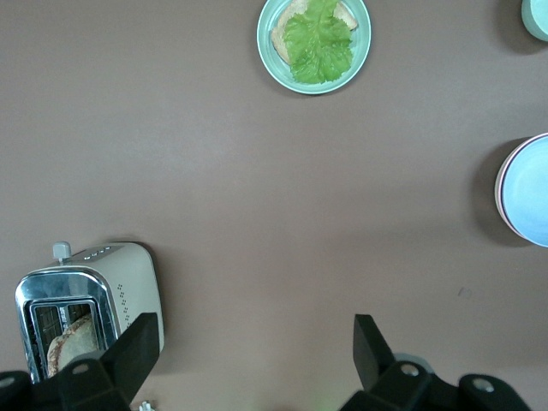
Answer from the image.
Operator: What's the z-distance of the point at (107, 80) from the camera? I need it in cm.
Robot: 61.6 centimetres
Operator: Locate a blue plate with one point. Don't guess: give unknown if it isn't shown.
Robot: (531, 193)
